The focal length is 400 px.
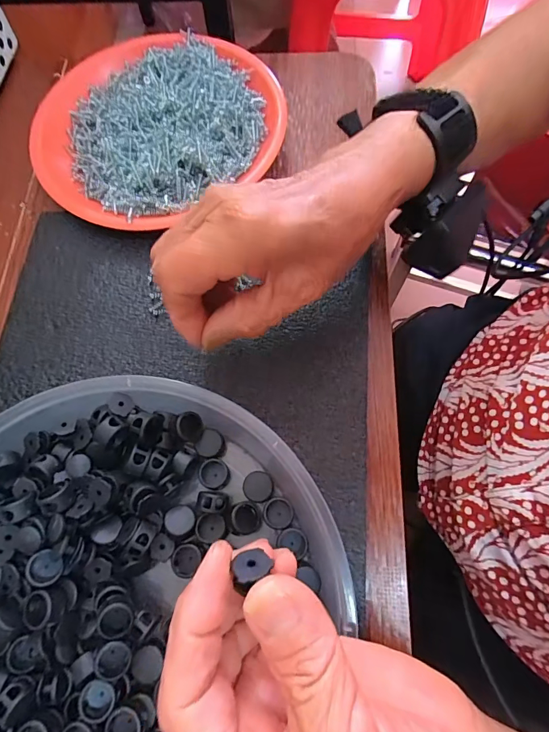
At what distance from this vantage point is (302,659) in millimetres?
122

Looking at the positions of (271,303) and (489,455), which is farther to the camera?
(489,455)

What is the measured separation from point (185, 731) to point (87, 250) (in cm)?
28.6

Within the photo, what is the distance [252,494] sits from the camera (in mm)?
226

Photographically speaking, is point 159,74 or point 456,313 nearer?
point 159,74

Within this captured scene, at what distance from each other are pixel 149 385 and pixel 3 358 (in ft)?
0.40

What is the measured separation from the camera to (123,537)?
20.4 cm

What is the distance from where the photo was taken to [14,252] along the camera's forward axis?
0.31m

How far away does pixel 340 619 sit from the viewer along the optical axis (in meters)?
0.19

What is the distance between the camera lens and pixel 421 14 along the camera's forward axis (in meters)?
0.87

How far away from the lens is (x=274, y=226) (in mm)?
167

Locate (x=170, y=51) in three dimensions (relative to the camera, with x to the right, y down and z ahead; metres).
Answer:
(-0.085, -0.259, 0.331)

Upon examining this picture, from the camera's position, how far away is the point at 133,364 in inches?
10.45

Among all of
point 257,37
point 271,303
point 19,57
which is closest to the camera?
point 271,303

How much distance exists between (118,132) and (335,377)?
0.825 ft

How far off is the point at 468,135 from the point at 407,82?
3.489ft

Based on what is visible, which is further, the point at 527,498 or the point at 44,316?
the point at 44,316

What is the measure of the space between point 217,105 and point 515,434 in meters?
0.32

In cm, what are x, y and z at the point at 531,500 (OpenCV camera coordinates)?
(15.7, 8.2, 24.5)

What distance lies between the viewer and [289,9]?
66.8cm

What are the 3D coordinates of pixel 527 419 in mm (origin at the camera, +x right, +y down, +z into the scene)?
(163, 34, 259)

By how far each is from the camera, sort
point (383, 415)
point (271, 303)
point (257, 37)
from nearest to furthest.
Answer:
1. point (271, 303)
2. point (383, 415)
3. point (257, 37)

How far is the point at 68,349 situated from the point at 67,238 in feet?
0.30
